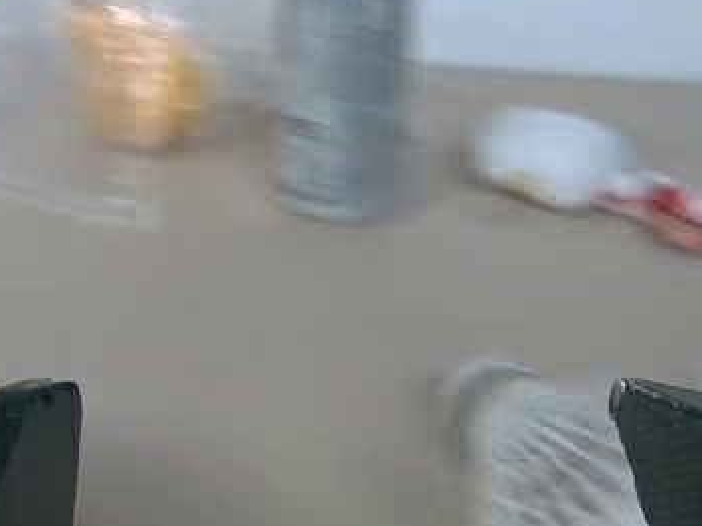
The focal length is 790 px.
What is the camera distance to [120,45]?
15.31 inches

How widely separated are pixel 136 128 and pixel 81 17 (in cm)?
6.3

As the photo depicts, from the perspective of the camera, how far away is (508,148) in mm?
382

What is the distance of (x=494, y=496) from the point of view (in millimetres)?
205

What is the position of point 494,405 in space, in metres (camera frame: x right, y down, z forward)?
(0.042, 0.042, 0.235)

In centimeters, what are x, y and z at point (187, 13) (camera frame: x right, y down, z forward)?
(-7.9, -12.0, 38.4)

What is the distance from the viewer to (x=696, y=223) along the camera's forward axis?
35.5 centimetres

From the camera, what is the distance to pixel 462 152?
1.419 feet

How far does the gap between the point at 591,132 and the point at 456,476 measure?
0.226 meters

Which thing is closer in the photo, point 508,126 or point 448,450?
point 448,450

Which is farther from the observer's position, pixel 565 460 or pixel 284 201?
pixel 284 201

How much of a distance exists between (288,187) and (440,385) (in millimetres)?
153

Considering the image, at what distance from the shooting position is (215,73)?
40.9 centimetres

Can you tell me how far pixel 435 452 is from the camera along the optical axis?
0.717 feet

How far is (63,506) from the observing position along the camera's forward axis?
0.085 metres

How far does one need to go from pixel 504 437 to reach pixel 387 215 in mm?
159

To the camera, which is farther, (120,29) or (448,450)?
(120,29)

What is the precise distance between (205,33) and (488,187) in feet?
0.515

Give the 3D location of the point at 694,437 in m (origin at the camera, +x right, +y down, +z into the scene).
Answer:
(0.037, 0.019, 0.087)

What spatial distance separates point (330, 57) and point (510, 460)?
19.5 centimetres

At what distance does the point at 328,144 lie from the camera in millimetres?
355
